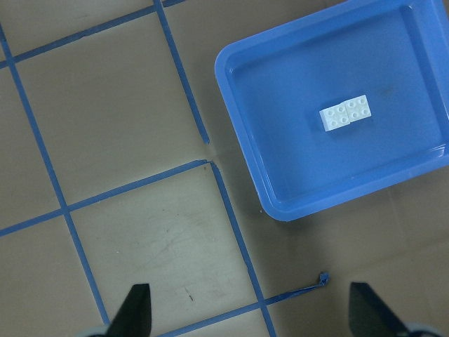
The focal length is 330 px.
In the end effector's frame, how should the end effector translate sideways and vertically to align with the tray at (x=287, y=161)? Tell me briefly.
You'd move 3.1 inches right and 1.2 inches up.
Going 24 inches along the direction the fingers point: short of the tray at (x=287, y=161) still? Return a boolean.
false
